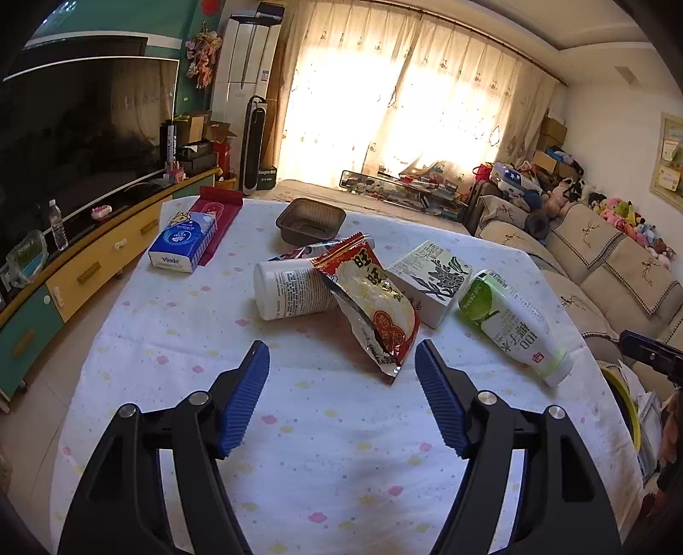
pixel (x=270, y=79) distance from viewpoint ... 199.3 centimeters
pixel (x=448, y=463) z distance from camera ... 13.6 centimeters
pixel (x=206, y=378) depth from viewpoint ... 15.6 centimeters
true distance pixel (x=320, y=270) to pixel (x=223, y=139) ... 227.4 centimeters
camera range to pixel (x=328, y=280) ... 19.7 centimeters
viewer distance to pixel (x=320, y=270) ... 19.6 centimeters
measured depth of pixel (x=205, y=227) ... 25.8 centimeters
